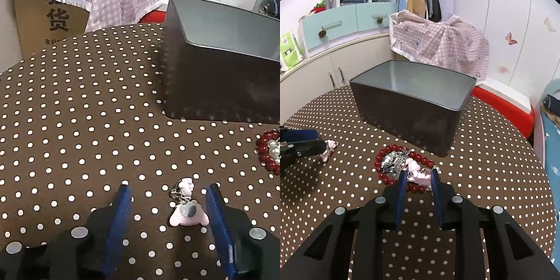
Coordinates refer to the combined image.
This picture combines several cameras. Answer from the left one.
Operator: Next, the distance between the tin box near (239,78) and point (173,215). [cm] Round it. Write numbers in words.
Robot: Ten centimetres
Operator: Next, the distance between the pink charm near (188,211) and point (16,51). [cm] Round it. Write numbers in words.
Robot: One hundred nine centimetres
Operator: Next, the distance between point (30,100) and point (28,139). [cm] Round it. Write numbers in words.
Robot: Four centimetres
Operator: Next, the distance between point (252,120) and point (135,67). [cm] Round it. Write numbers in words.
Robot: Twelve centimetres
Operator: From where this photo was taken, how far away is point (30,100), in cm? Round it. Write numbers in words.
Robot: Eighteen centimetres
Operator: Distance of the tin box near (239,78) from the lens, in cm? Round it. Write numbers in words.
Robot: Fourteen centimetres
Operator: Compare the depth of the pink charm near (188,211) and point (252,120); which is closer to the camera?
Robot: The pink charm near (188,211)
